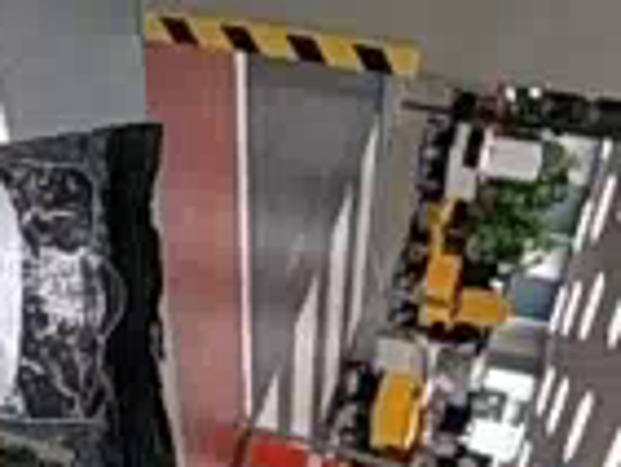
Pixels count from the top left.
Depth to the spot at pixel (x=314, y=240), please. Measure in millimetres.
5728 millimetres from the camera.
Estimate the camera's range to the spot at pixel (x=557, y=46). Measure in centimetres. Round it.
247 centimetres or so.
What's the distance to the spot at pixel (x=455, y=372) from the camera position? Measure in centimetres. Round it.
Its depth is about 1001 centimetres.
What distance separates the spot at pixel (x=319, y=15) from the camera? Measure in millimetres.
The camera is 2573 millimetres from the spot at pixel (x=319, y=15).
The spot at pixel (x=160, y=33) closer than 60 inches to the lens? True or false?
false
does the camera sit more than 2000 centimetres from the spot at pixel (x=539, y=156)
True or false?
false
